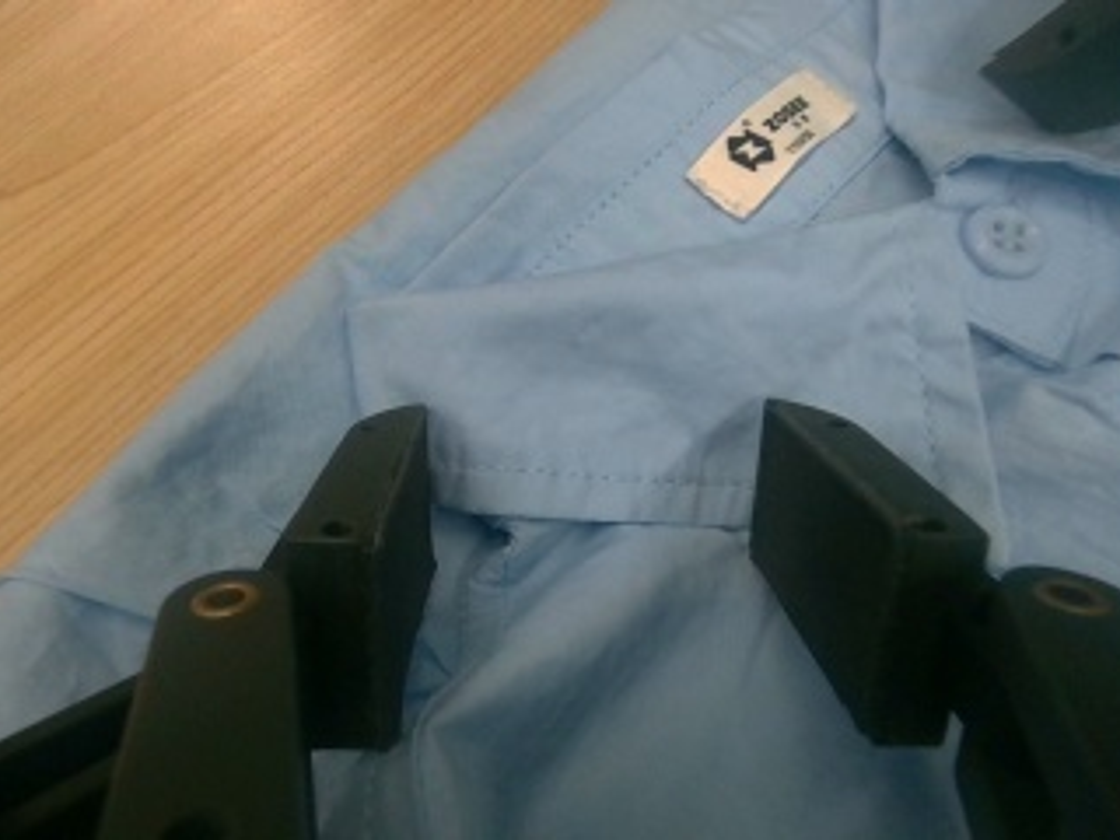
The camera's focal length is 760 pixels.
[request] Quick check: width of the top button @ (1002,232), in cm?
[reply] 1.1 cm
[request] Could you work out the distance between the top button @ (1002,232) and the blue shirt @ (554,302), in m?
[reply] 0.067 m
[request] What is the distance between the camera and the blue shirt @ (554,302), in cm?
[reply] 10.1 cm
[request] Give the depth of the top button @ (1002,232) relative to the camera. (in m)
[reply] 0.109 m
